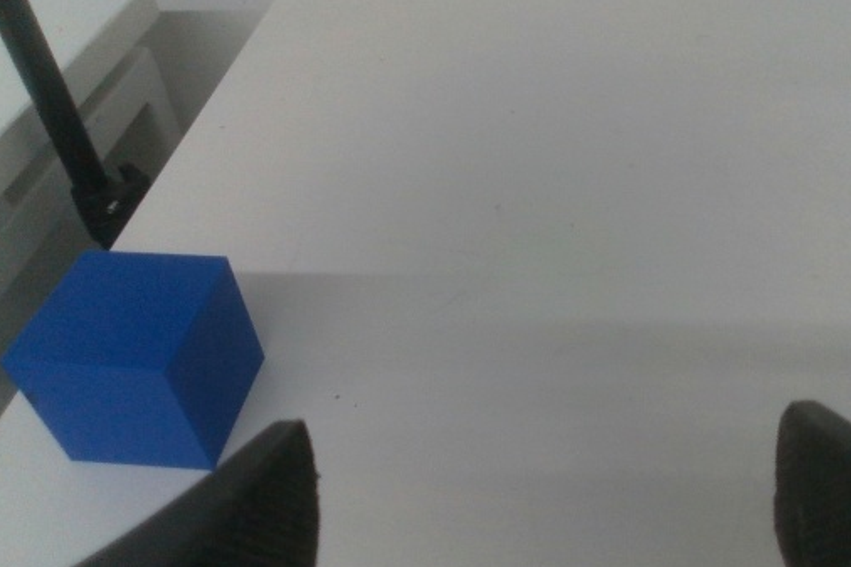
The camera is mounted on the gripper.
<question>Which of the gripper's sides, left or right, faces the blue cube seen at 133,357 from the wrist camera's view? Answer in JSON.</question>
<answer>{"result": "left"}</answer>
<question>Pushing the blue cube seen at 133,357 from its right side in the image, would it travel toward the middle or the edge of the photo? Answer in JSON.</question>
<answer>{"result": "the edge"}</answer>
